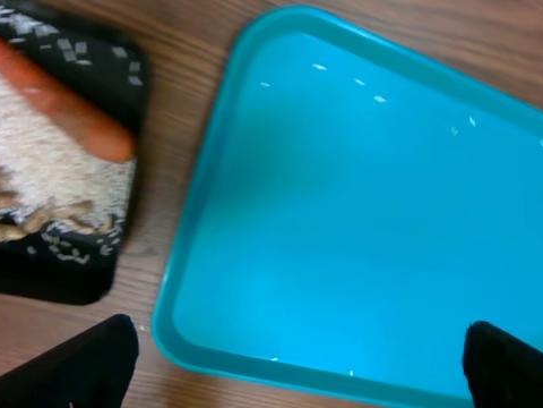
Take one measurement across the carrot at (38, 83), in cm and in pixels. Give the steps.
True span: about 2.0 cm
Edges: (27, 100), (46, 73)
Span in the image = sqrt((46 - 27)^2 + (100 - 73)^2) = 33 px
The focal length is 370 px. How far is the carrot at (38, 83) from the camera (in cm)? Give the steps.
Distance = focal length * true span / span in the image = 370 * 2.0 / 33 = 22.4 cm
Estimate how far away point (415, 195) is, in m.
0.31
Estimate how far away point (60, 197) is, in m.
0.26
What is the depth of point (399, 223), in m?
0.32
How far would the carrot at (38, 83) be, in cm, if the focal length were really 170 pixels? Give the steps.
Distance = focal length * true span / span in the image = 170 * 2.0 / 33 = 10.3 cm
